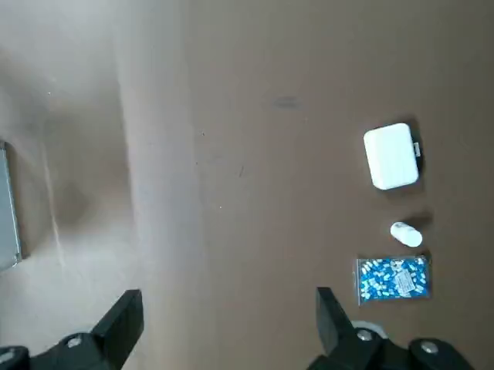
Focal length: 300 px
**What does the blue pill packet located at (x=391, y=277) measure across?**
0.080 meters

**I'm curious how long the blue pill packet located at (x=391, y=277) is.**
0.136 meters

